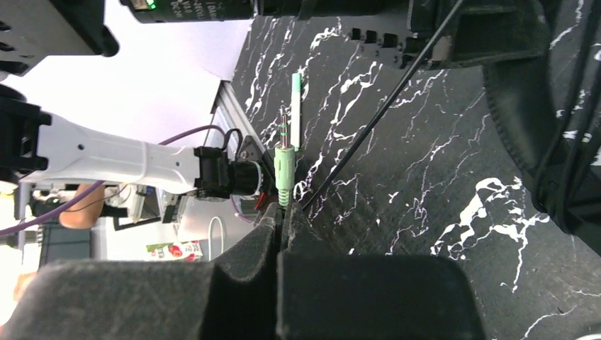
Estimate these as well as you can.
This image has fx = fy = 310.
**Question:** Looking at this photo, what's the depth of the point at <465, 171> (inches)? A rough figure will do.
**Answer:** 11

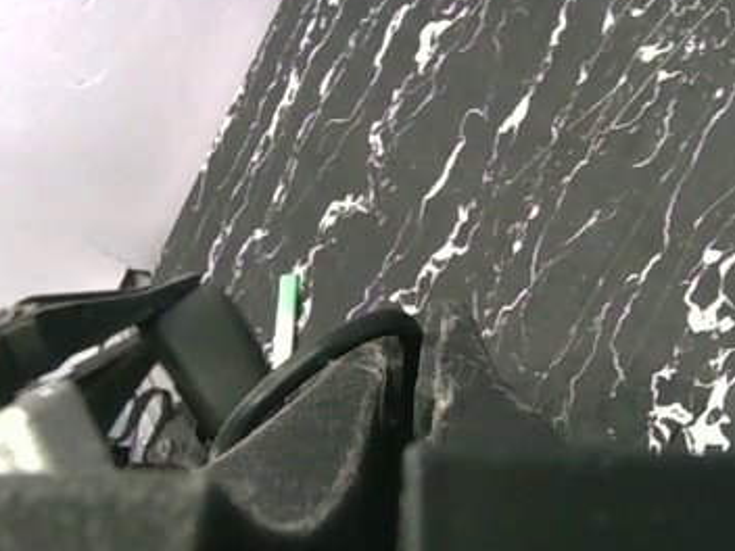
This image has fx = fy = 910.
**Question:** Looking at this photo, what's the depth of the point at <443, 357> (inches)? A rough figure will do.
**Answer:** 4

